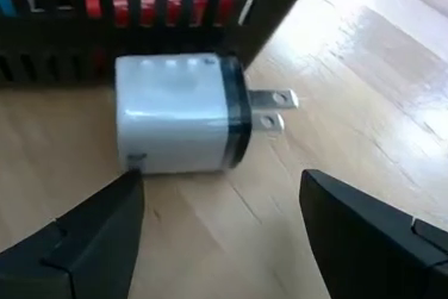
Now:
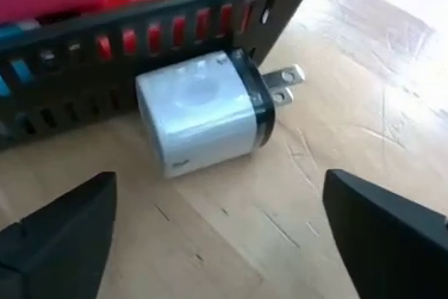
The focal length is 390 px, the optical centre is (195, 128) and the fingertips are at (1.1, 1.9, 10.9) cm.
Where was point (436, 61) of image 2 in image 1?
[426, 79]
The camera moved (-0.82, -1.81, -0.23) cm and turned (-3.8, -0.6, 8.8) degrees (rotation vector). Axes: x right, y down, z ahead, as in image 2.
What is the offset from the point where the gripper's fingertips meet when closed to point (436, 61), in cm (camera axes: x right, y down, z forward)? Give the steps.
Match in image 1: (426, 79)
Lens distortion: small
With the camera's turn undone = (426, 79) rotated by (3.8, 0.6, -8.8) degrees = (422, 16)
Shift in y = 16 − 61 = -45 px
Pixels from centre = 16 − 128 = -112 px
Depth = (focal length × move down − pixels from centre × move ahead) ÷ shift = (390 × (-1.81) − (-112) × (-0.23)) ÷ (-45) = (-705.9 − 25.76) ÷ (-45) = -731.66 ÷ (-45) = 16.3 cm
Right of the camera = (x − centre x) × depth ÷ focal length = (436 − 195) × 16.3 ÷ 390 = 10.1 cm
Down from the camera = (y − centre y) × depth ÷ focal length = (61 − 128) × 16.3 ÷ 390 = -2.8 cm
From the fingertips = (right, down, depth) − fingertips = (10.1, -2.8, 16.3) − (1.1, 1.9, 10.9) = (9.0, -4.7, 5.4) cm
Between the fingers? no
